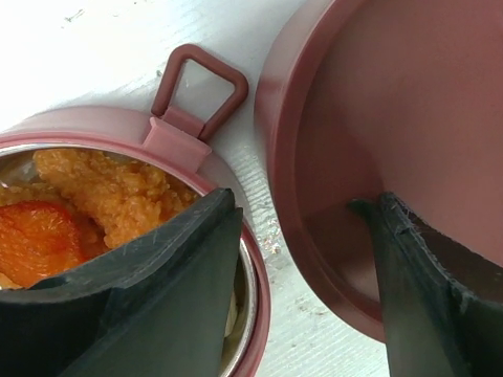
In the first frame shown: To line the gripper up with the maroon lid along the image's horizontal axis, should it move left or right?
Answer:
right
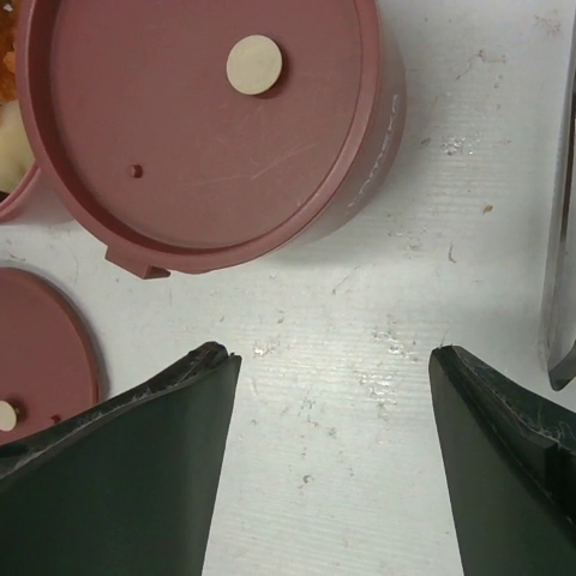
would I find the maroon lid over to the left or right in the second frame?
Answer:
left
